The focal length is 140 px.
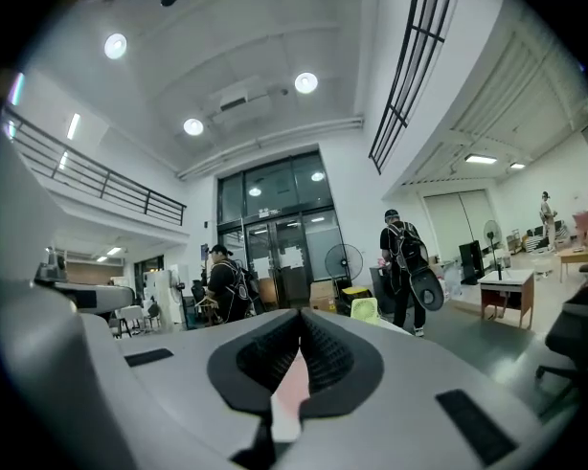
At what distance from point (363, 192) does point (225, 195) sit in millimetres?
4864

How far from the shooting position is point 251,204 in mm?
4918

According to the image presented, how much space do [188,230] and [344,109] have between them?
7065 mm

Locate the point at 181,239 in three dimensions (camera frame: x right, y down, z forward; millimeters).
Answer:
(-4006, 150, 4487)

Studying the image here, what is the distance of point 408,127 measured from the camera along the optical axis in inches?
72.71

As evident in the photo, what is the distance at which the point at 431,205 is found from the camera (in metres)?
3.503

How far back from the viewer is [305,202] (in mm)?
4466

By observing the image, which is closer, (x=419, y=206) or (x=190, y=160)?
(x=419, y=206)

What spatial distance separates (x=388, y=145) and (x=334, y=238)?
292.3 centimetres

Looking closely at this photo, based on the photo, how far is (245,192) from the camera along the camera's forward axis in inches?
199.60

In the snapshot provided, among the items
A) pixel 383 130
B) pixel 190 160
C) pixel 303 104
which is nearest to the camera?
pixel 383 130

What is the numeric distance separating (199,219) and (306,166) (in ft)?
13.980

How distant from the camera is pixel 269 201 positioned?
188.51 inches

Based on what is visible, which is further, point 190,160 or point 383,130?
point 190,160

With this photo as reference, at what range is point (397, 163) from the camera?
100.48 inches

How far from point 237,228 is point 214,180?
88.95 inches

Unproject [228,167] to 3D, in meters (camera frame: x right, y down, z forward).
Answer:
(-2.472, -2.519, 4.979)

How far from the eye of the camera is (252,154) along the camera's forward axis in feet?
16.038

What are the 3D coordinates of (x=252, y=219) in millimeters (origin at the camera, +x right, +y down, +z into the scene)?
(-1341, -494, 4596)

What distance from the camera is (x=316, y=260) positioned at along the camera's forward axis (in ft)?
13.258

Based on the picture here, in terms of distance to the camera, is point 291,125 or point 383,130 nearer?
point 383,130

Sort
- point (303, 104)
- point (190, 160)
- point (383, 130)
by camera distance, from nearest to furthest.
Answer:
point (383, 130)
point (303, 104)
point (190, 160)

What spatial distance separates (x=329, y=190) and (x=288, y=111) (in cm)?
309.8
